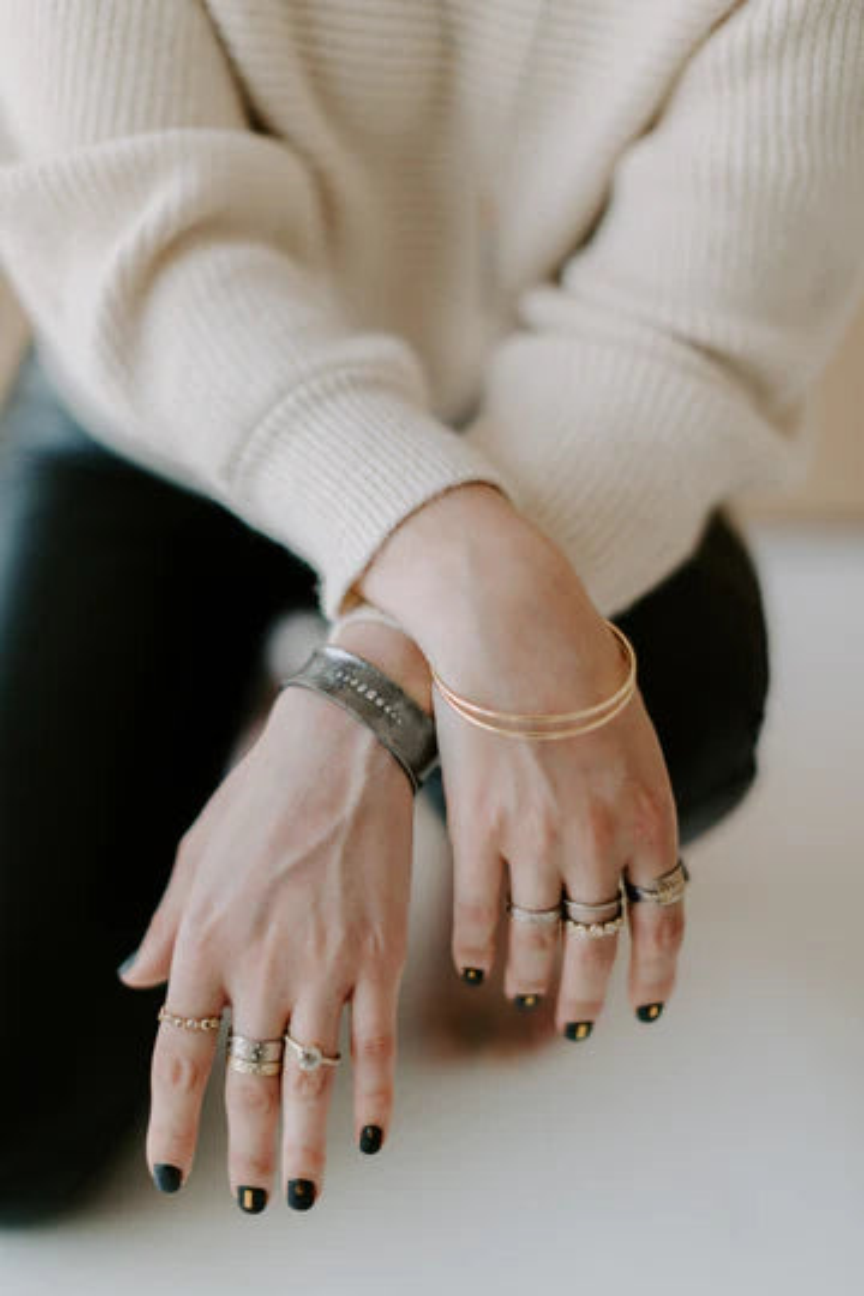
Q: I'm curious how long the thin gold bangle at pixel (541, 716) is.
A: About 6.2 centimeters.
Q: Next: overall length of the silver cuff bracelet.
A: About 5.7 centimeters.
